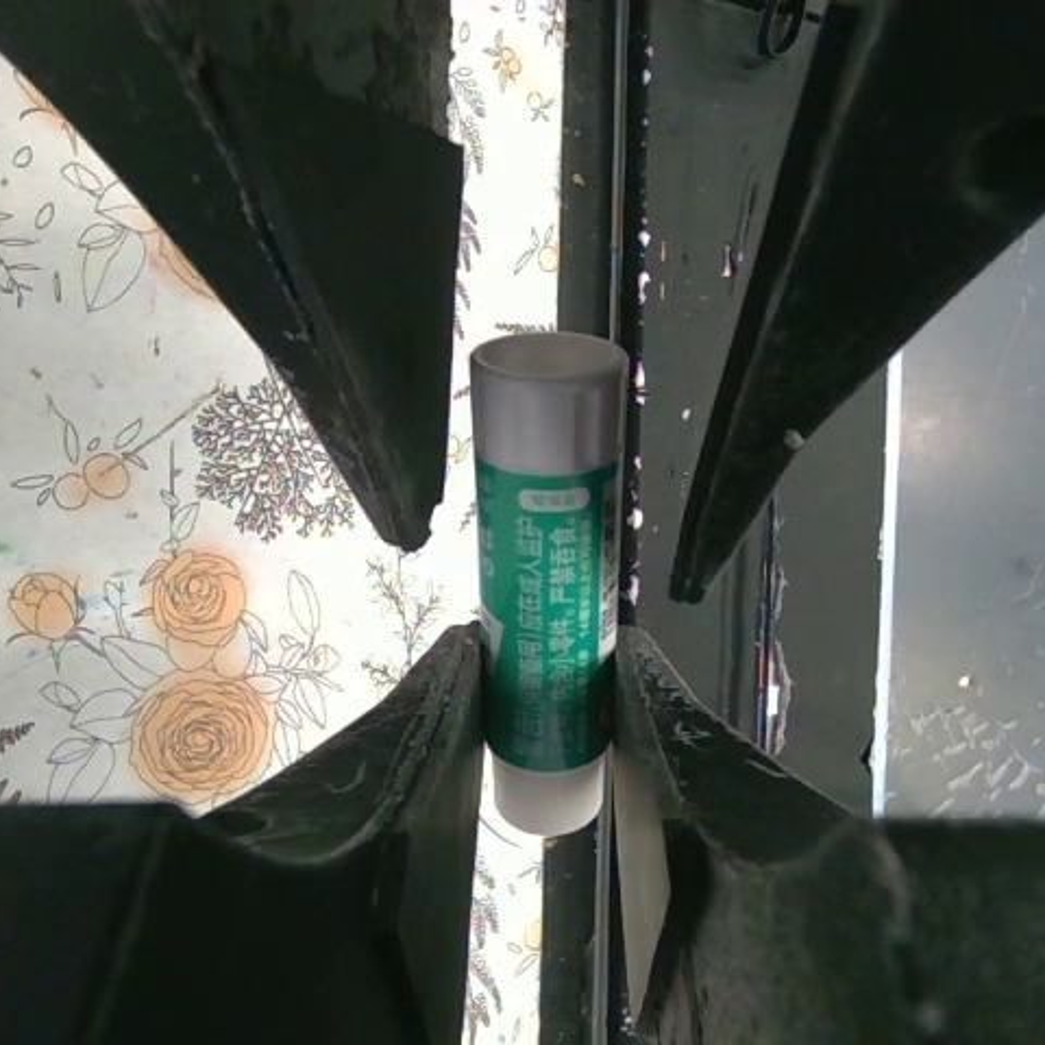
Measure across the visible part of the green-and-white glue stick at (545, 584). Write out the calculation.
Physical span: about 1.8 cm
Endpoints: (482, 584), (617, 584)
Span in the image = 617 - 482 = 135 px
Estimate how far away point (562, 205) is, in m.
0.321
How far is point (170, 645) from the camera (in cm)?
27.0
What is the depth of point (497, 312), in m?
0.311
